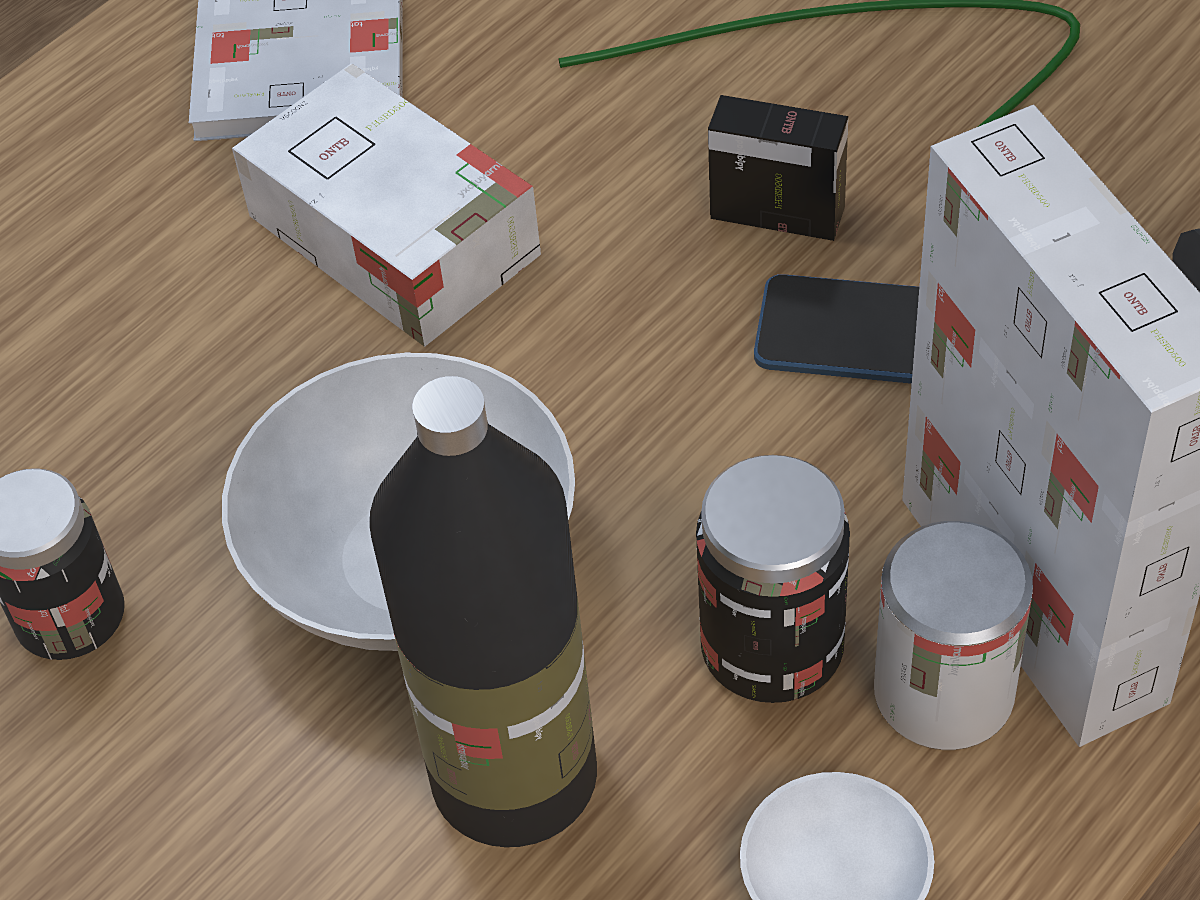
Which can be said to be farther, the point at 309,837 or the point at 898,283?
the point at 898,283

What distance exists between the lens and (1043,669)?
119.5cm

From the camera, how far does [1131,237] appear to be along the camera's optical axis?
3.367 ft

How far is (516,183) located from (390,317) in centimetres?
11.2

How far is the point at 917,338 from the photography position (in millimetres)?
1177

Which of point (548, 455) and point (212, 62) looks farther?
point (212, 62)

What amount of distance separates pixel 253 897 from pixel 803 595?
32.0 cm

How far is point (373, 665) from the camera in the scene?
1247 mm

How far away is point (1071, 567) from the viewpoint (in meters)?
1.109

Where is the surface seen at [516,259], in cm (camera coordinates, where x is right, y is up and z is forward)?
(-5.1, 11.7, 140.4)

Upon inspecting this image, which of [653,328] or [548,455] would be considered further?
[653,328]

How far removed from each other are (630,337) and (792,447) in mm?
127

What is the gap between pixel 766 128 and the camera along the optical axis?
4.479ft

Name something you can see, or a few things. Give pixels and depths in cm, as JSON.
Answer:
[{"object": "jar", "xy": [772, 578], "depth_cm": 112.4}]

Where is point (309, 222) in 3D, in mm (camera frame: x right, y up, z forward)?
(-176, 138, 1391)

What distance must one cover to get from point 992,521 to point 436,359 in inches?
12.88

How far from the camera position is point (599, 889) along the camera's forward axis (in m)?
1.159

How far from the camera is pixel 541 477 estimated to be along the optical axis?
3.299 feet
